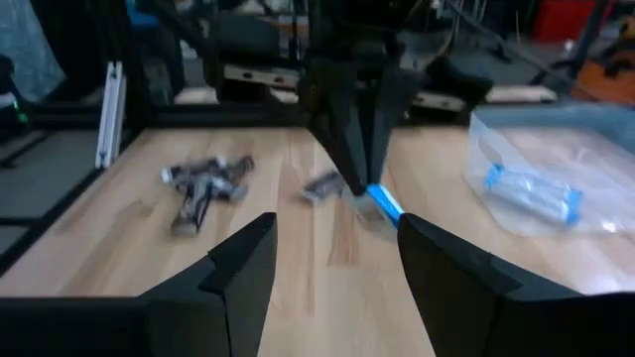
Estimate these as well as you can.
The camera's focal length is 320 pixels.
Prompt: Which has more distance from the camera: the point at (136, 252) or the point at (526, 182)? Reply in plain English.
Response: Comparing how far the point at (526, 182) and the point at (136, 252) are from the camera, the farther is the point at (526, 182).

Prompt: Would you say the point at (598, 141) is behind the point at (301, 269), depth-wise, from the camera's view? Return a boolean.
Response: True

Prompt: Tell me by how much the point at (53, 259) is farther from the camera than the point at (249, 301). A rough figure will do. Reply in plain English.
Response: The difference in camera distance, the point at (53, 259) minus the point at (249, 301), is 22 cm.

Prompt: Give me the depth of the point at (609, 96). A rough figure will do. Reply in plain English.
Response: The point at (609, 96) lies at roughly 219 cm from the camera.

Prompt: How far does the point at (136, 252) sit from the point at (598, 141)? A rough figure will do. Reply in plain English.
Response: Measured in 3D, the distance from the point at (598, 141) to the point at (136, 252) is 62 cm.

